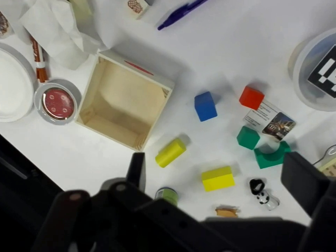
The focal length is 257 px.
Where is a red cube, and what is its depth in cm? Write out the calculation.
Pixel: (252, 97)
Edges: (242, 93), (261, 102)
Size in the image = sqrt((261 - 242)^2 + (102 - 93)^2) = 21 px
Real size: about 3.5 cm
Depth = focal length * real size / size in the image = 257 * 3.5 / 21 = 42.8 cm
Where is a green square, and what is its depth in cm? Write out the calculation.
Pixel: (247, 137)
Edges: (239, 133), (257, 143)
Size in the image = sqrt((257 - 239)^2 + (143 - 133)^2) = 21 px
Real size: about 3.6 cm
Depth = focal length * real size / size in the image = 257 * 3.6 / 21 = 44.1 cm
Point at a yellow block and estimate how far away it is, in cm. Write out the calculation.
Pixel: (218, 179)
Edges: (202, 182), (233, 175)
Size in the image = sqrt((233 - 202)^2 + (182 - 175)^2) = 32 px
Real size: about 6.1 cm
Depth = focal length * real size / size in the image = 257 * 6.1 / 32 = 49.0 cm
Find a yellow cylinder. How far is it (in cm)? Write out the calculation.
Pixel: (170, 153)
Edges: (157, 163), (182, 142)
Size in the image = sqrt((182 - 157)^2 + (163 - 142)^2) = 33 px
Real size: about 6.6 cm
Depth = focal length * real size / size in the image = 257 * 6.6 / 33 = 51.4 cm
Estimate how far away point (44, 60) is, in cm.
48.6
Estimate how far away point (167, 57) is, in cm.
45.4
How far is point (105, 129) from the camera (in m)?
0.476
